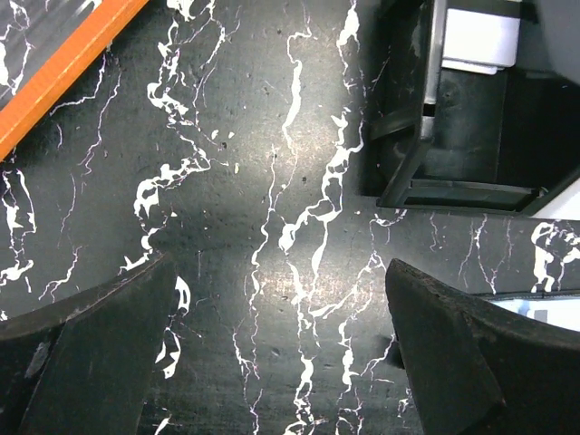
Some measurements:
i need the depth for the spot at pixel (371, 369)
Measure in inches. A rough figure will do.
11 in
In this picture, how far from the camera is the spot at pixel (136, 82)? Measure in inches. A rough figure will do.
10 in
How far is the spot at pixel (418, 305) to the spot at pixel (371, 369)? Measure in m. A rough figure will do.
0.20 m
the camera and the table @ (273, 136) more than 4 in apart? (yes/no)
yes
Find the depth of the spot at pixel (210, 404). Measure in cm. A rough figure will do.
27 cm
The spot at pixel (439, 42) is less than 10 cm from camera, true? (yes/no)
no
